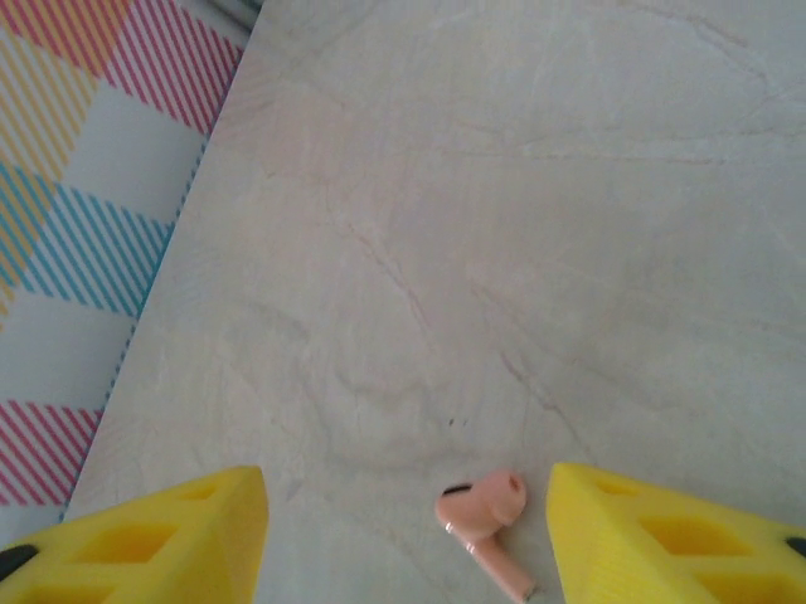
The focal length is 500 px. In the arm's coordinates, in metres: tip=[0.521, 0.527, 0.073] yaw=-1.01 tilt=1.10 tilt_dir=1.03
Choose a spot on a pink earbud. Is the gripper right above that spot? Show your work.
Pink earbud: pixel (471, 510)
Where the gripper would land: (514, 501)
Error right in the image ≈ -0.009 m
Error up in the image ≈ -0.001 m
Image right, in the arm's axes = (cos(yaw), sin(yaw)) = (cos(-1.01), sin(-1.01)) = (0.532, -0.847)
Image up, in the arm's axes = (-sin(yaw), cos(yaw)) = (0.847, 0.532)
Move = error right × image right + error up × image up = -0.009 × (0.532, -0.847) + (-0.001) × (0.847, 0.532) = (-0.006, 0.007) m
New position = tip + move = (0.521, 0.527) + (-0.006, 0.007) = (0.515, 0.534) m
Length of the move = √((-0.006)² + 0.007²) = 0.009 m
Lined up (within 0.02 m)? 0.009 < 0.02, so yes
